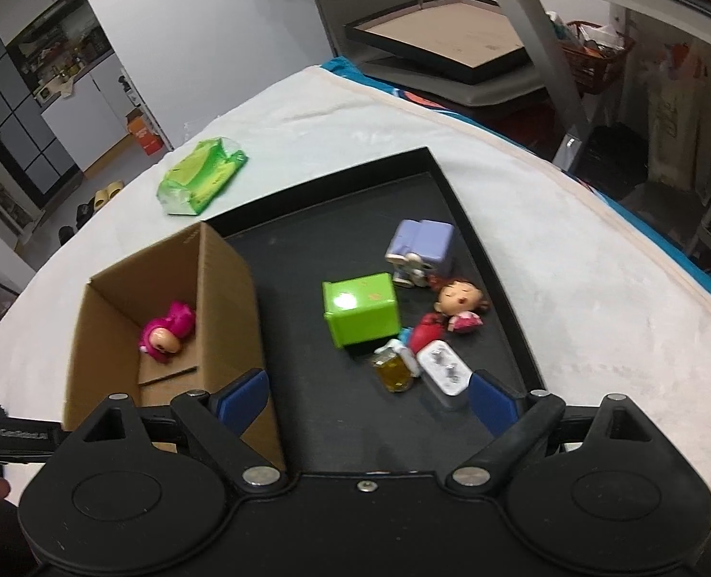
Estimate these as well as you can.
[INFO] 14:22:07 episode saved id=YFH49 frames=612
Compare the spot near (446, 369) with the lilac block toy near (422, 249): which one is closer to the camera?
The spot near (446, 369)
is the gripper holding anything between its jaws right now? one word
No
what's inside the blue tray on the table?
The tray is black, not blue; it holds small toys.
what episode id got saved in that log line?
The saved episode id is YFH49.
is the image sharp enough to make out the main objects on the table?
Yes, it's a little soft but the main objects are easy to make out.
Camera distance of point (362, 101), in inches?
Approximately 19.7 inches
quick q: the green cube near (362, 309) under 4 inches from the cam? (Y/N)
N
